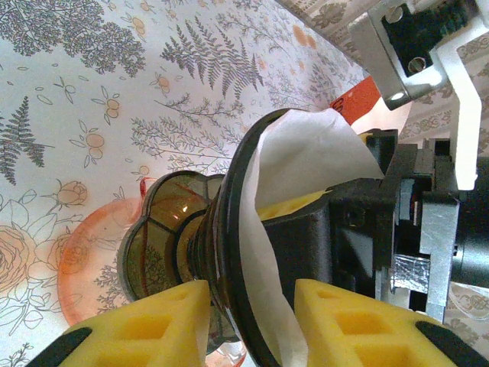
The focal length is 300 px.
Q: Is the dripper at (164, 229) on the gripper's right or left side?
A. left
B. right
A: A.
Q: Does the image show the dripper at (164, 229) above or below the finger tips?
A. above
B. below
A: A.
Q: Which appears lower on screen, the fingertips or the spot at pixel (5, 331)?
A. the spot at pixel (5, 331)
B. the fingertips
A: A.
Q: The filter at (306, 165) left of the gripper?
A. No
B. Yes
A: A.
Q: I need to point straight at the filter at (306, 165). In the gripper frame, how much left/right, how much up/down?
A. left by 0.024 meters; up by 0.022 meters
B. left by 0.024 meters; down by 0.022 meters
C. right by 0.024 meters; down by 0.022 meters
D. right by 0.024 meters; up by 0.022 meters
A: D.
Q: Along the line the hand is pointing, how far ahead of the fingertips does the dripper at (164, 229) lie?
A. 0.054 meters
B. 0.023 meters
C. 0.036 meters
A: A.
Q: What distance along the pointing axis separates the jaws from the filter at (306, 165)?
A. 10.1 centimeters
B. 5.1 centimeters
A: B.
